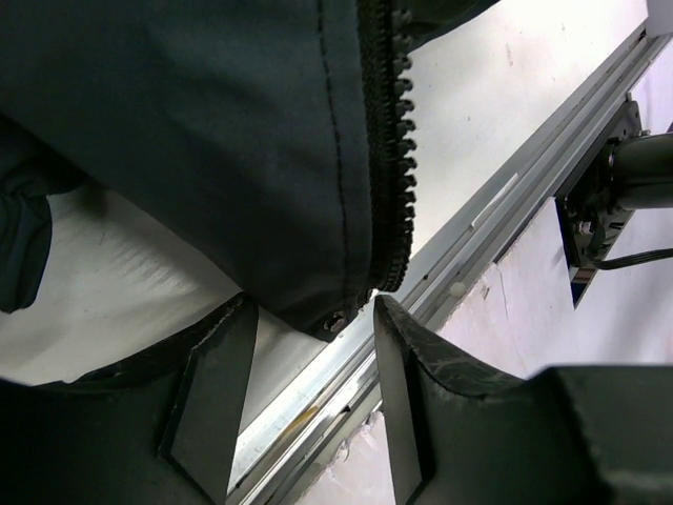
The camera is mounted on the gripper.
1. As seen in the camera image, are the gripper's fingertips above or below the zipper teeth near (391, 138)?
below
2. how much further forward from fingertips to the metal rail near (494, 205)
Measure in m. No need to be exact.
0.13 m
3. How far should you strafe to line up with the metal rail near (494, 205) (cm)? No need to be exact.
12 cm right
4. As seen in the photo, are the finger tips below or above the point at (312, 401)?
above
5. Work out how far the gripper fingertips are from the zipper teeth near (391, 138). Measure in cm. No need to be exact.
9 cm
